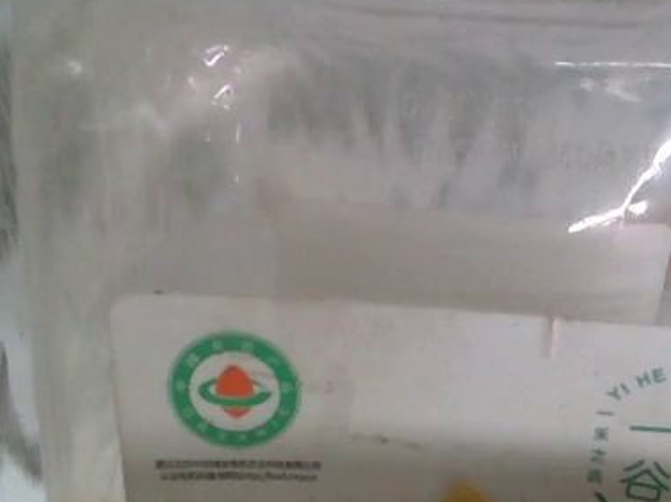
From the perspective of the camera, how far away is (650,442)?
0.132 ft

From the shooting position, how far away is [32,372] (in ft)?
0.80

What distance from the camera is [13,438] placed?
0.24 meters

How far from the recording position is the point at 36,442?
9.65 inches

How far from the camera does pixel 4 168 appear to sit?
0.905ft

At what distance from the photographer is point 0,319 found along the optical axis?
10.14 inches

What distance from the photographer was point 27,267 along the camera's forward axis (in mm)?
259
